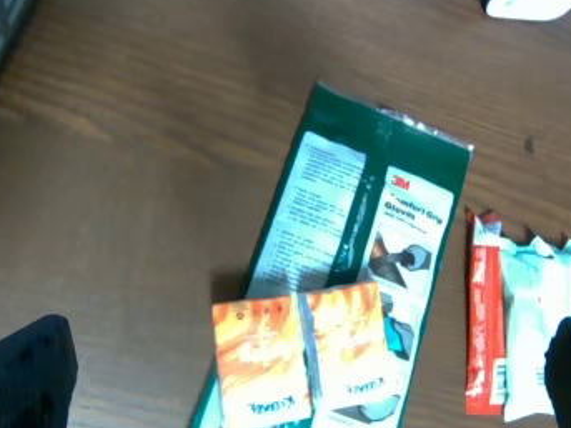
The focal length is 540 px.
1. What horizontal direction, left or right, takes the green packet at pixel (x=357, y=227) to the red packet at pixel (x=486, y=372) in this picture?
Right.
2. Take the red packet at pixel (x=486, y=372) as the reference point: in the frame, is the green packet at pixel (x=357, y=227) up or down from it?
Up.
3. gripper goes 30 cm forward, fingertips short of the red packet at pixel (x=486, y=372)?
Nope.
